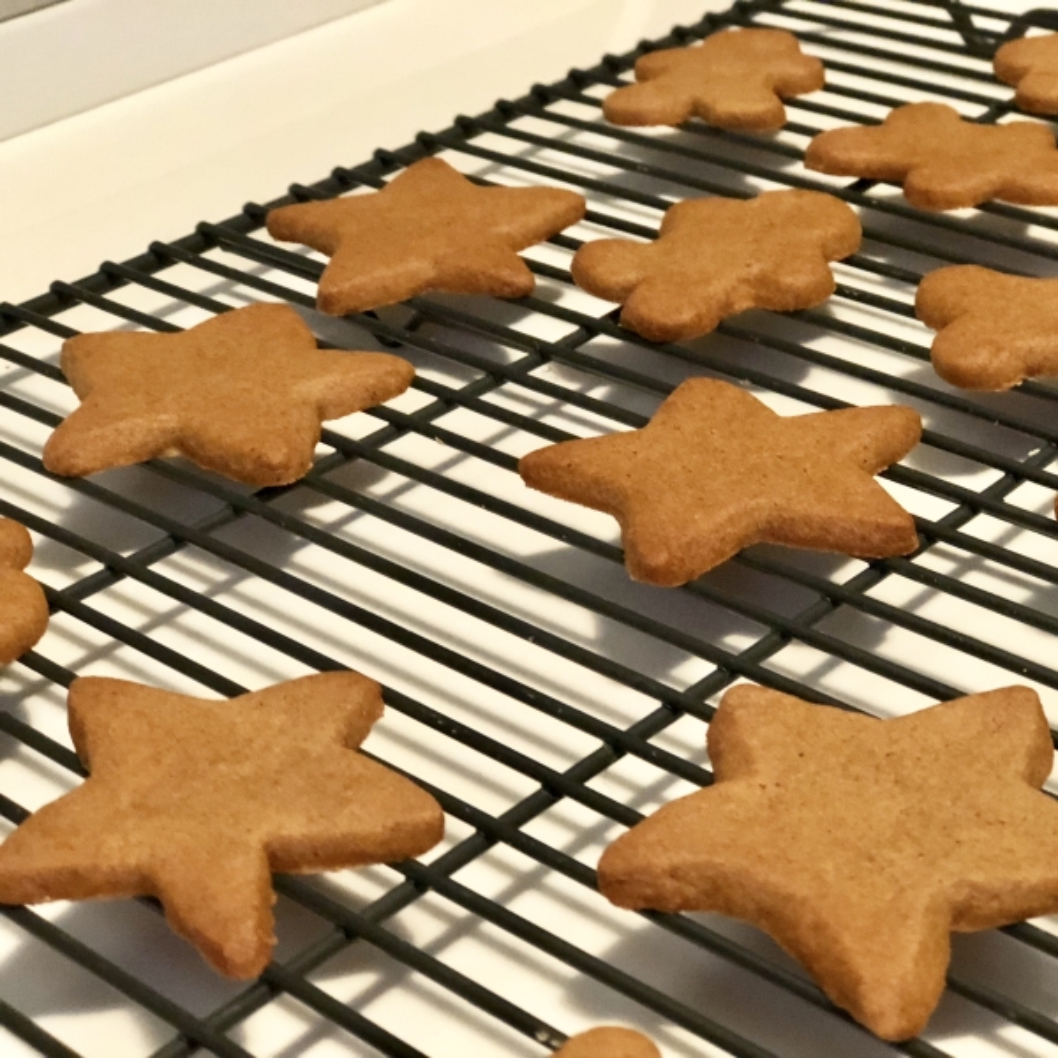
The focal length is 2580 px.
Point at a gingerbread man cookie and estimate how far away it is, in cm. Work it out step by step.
Pixel: (723, 261)
Opposite edges: (586, 290), (861, 230)
Span in the image = sqrt((861 - 586)^2 + (290 - 230)^2) = 281 px
Physical span: about 6.1 cm
Depth = focal length * physical span / span in the image = 2580 * 6.1 / 281 = 56.0 cm
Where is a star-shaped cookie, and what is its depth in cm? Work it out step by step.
Pixel: (737, 482)
Opposite edges: (526, 482), (917, 439)
Span in the image = sqrt((917 - 526)^2 + (482 - 439)^2) = 393 px
Physical span: about 7.4 cm
Depth = focal length * physical span / span in the image = 2580 * 7.4 / 393 = 48.6 cm
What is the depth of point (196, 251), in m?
0.598
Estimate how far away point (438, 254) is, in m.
0.562
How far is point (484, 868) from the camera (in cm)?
43.1
